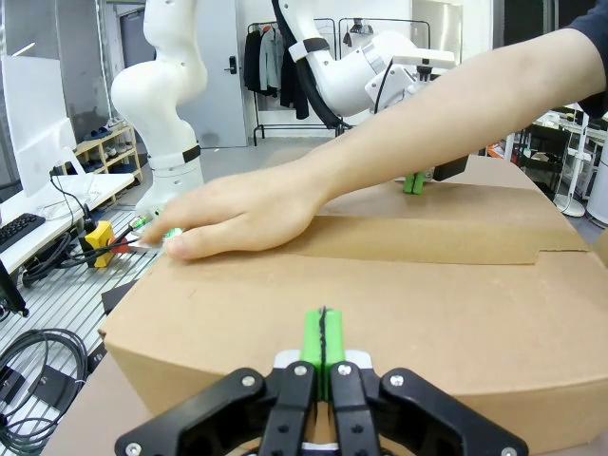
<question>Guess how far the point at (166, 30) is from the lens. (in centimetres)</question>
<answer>about 51.6 centimetres</answer>
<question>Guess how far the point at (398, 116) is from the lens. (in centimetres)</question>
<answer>about 23.5 centimetres</answer>
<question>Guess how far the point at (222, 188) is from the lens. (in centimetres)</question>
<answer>about 23.0 centimetres</answer>
